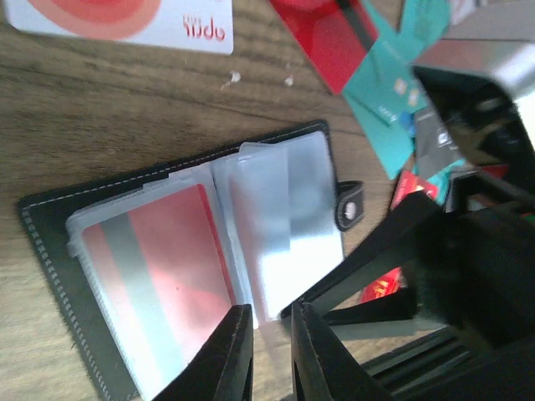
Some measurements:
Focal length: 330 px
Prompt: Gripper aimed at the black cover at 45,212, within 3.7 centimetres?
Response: no

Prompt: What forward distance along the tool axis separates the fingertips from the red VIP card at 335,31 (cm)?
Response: 14.1 centimetres

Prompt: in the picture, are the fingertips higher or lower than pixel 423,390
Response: higher

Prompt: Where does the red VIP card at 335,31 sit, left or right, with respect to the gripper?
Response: right

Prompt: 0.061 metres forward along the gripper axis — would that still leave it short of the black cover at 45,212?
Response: no

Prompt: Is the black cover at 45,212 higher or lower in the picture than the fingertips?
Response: higher

